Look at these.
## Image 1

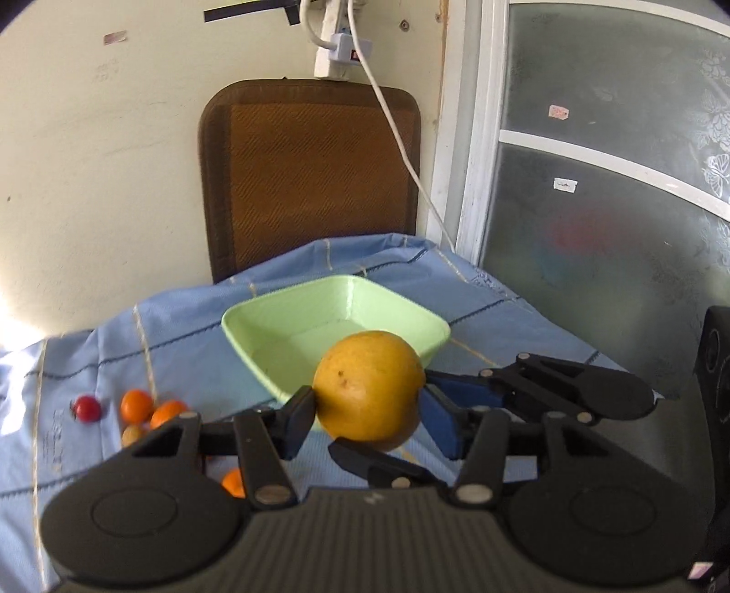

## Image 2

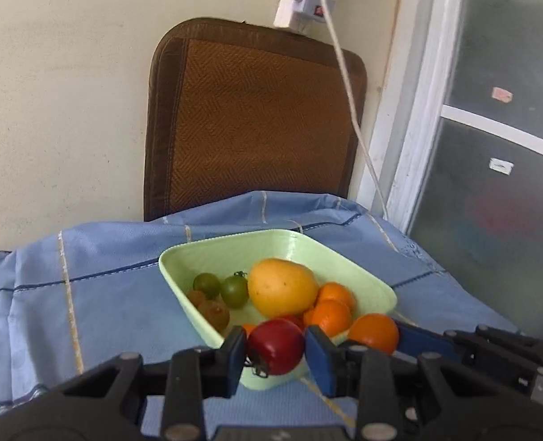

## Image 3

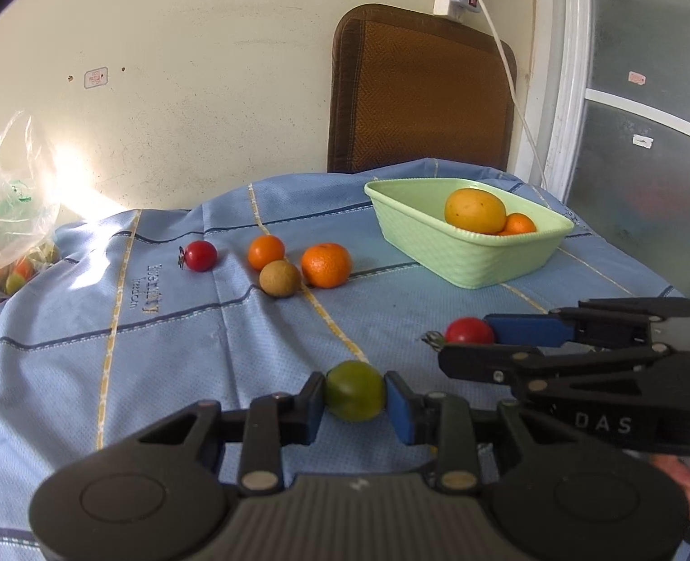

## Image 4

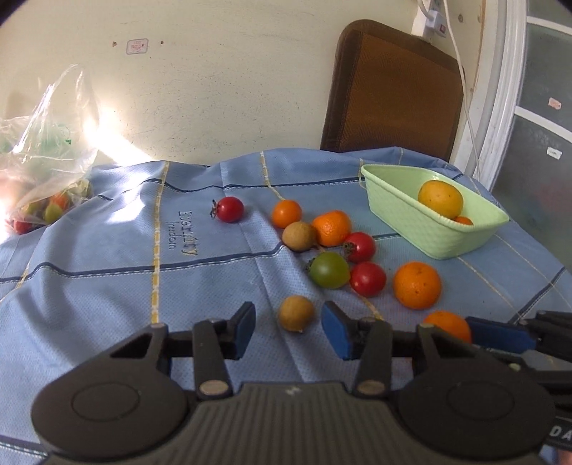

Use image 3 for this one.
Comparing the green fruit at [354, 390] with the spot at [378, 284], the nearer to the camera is the green fruit at [354, 390].
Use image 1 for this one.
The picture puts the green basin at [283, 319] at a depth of 14.1 inches.
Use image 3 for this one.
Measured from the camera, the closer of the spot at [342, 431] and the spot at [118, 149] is the spot at [342, 431].
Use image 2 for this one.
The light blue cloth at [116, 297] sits 11.8 inches from the camera.
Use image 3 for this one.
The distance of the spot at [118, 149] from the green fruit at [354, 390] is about 16.5 inches.
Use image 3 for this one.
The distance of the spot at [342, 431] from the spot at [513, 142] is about 26.3 inches.
